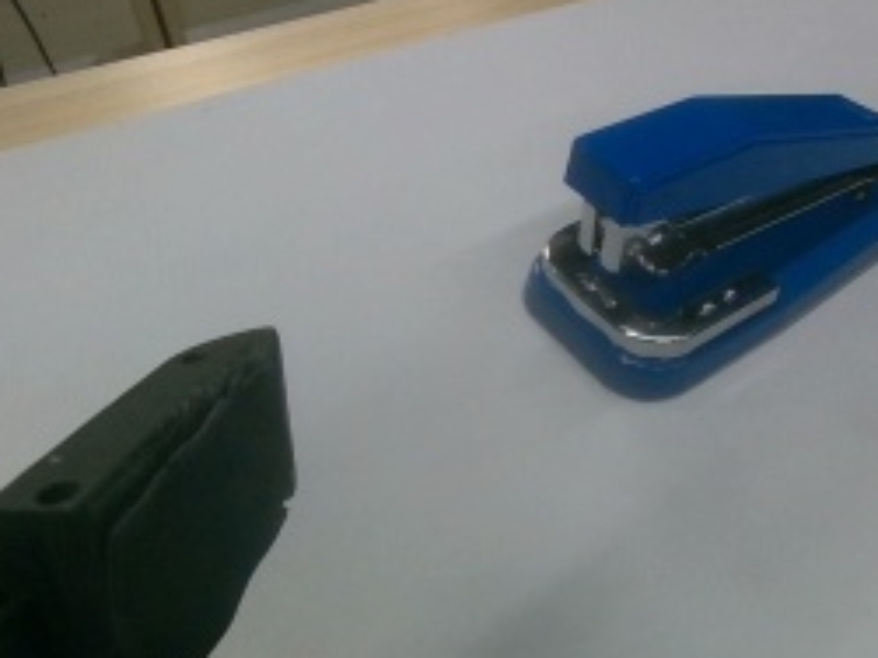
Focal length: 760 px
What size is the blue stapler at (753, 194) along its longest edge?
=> About 11.4 cm
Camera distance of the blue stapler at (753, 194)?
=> About 19.6 cm
